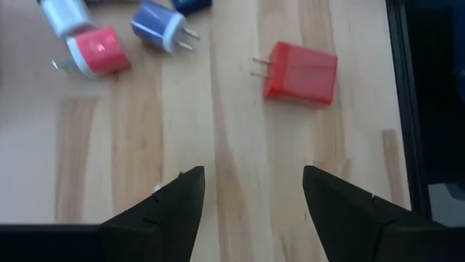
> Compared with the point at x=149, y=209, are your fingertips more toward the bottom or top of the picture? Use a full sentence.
The fingertips are nearer the top of the picture than the point at x=149, y=209.
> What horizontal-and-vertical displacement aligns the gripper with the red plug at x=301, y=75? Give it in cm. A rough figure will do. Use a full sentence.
Before approaching the red plug at x=301, y=75, the arm must first move 4 centimetres right and 3 centimetres up.
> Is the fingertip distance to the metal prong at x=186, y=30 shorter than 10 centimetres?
No
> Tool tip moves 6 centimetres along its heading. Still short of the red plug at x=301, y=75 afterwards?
Yes
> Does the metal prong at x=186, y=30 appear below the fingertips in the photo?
No.
